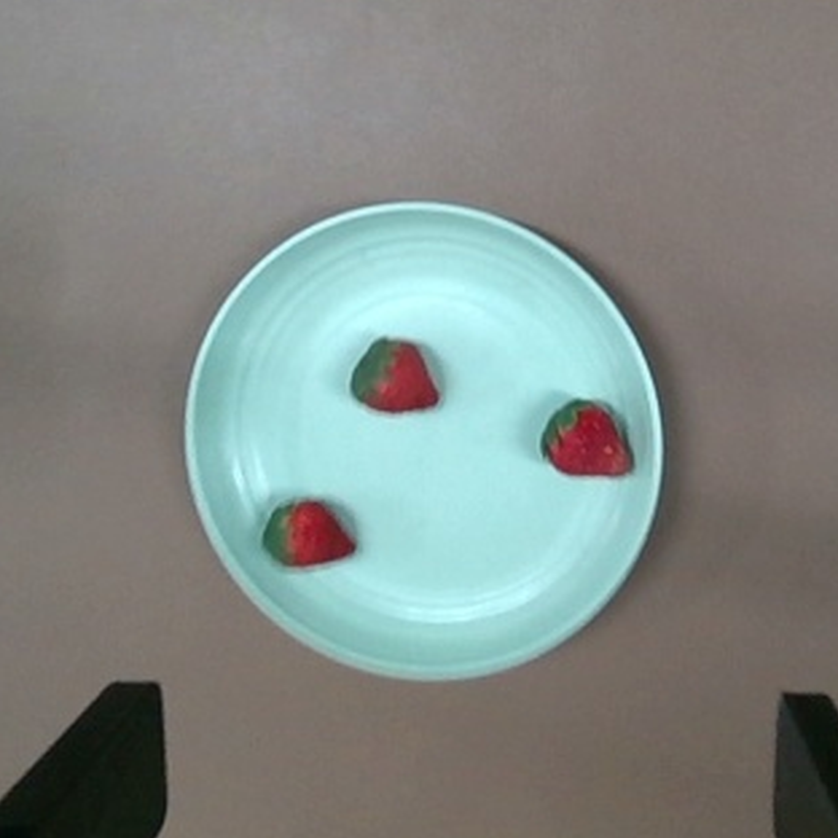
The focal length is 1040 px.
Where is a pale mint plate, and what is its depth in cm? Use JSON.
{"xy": [476, 267], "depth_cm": 42.8}
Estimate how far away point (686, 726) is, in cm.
45.3
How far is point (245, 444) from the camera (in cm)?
44.7
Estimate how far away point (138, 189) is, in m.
0.45
